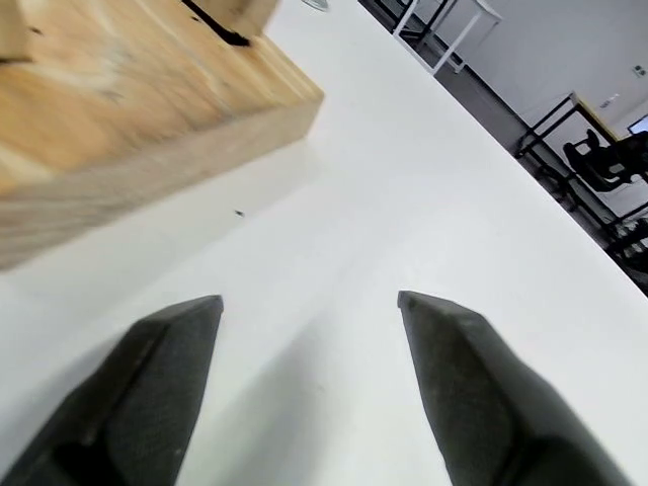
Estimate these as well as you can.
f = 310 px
1. how far away is the surface at (x=176, y=353) from the camera in this shot
Give it in centimeters. A rough figure will do. Don't use digits.
seven centimetres
2. From where this photo was taken, how far away is the surface at (x=187, y=104) (centimeters)? A rough figure will do. Don't use digits.
twelve centimetres
3. How far away from the viewer does the surface at (x=242, y=417) sit (centimeters)? A rough figure will do. Don't use digits.
ten centimetres
4. what's the real distance the surface at (x=335, y=334) to the surface at (x=135, y=222)
Give it in centimeters. A rough figure will do. Don't use digits.
nine centimetres
5. What depth does the camera see the surface at (x=171, y=126) at (centimeters)? A rough figure will do. Don't use digits.
eleven centimetres
6. Tell me the distance from the viewpoint to the surface at (x=335, y=334). Give it in centimeters. A rough figure will do. Don't use digits.
thirteen centimetres
7. What's the z-distance of the surface at (x=137, y=133) from the camera (centimeters)? A rough figure will do. Don't use digits.
ten centimetres
8. How far is the surface at (x=135, y=222) from me, looking through this camera (centimeters)? A rough figure will do. Don't use digits.
twelve centimetres
